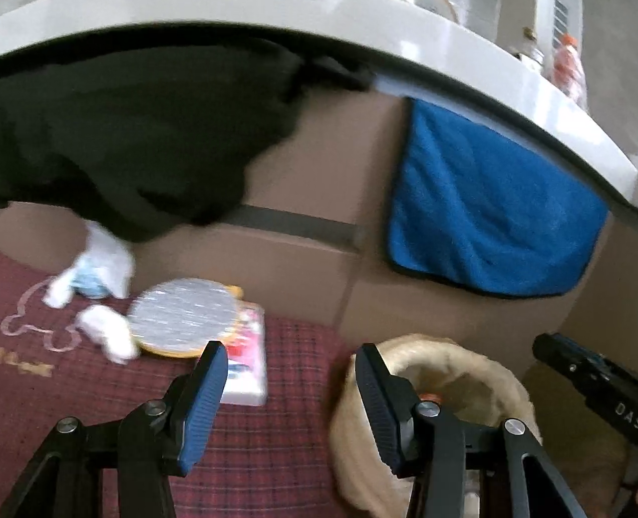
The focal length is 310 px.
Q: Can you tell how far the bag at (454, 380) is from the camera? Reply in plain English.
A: The camera sees the bag at (454, 380) at a depth of 35 centimetres.
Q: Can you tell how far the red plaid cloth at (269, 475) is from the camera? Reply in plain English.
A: The camera sees the red plaid cloth at (269, 475) at a depth of 18 centimetres.
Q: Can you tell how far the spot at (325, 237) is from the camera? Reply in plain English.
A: The camera sees the spot at (325, 237) at a depth of 30 centimetres.
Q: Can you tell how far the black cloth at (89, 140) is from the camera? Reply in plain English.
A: The camera sees the black cloth at (89, 140) at a depth of 18 centimetres.
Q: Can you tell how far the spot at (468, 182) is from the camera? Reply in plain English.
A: The camera sees the spot at (468, 182) at a depth of 27 centimetres.
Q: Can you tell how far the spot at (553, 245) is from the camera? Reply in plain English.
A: The camera sees the spot at (553, 245) at a depth of 31 centimetres.
